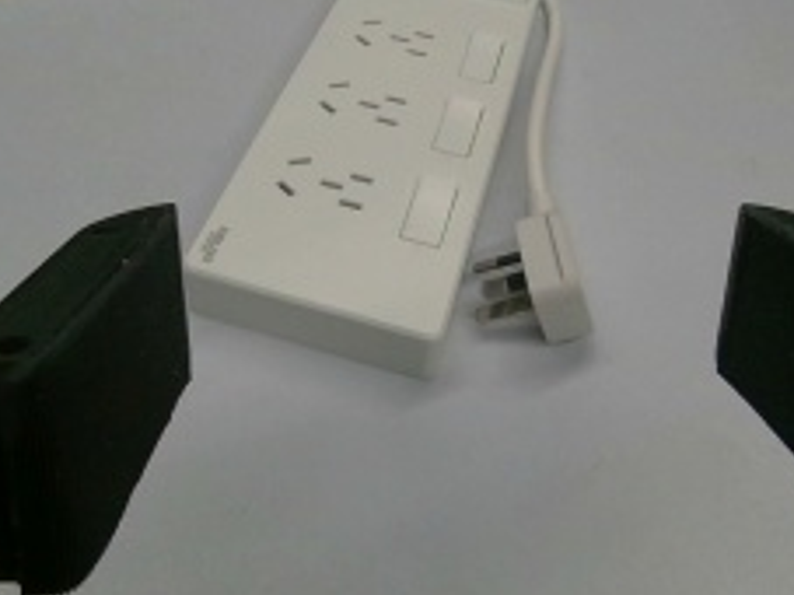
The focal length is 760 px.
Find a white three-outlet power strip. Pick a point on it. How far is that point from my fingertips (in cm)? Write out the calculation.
Where the fingertips would meet: at (473, 259), depth ≈ 11.2 cm
White three-outlet power strip: at (365, 155), depth ≈ 27.6 cm
Ahead = object depth − fingertip depth = 27.6 − 11.2 = 16.4 cm
Right of the fingertips ≈ -2.5 cm
Down from the fingertips ≈ -3.5 cm
Straight-line distance = √(ahead² + right² + down²) = √(16.4² + (-2.5)² + (-3.5)²) = 17.0 cm
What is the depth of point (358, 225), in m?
0.256
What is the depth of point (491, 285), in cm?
26.4
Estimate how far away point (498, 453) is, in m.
0.234
